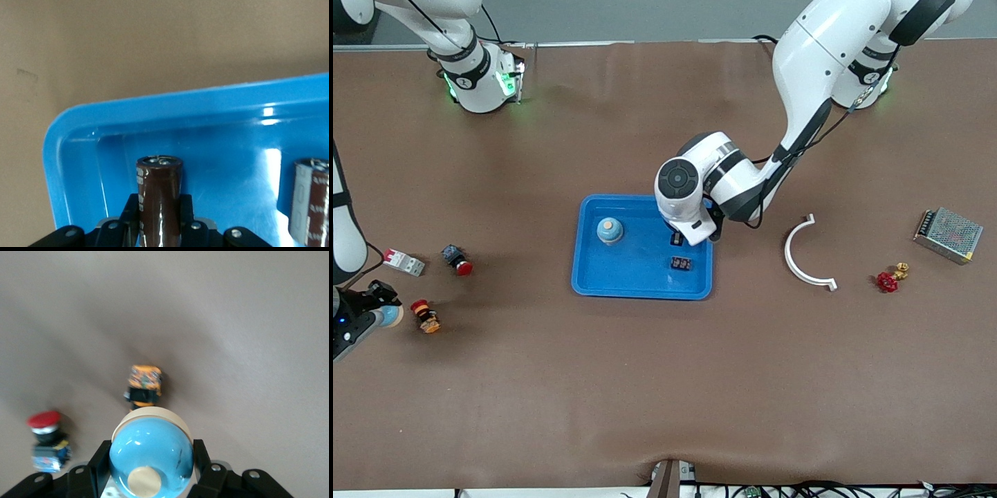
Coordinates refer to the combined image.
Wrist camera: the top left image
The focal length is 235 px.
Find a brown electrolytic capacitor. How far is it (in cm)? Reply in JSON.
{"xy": [158, 209], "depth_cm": 13.8}
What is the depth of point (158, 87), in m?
0.165
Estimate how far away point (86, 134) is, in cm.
15.6
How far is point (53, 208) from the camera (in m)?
0.163
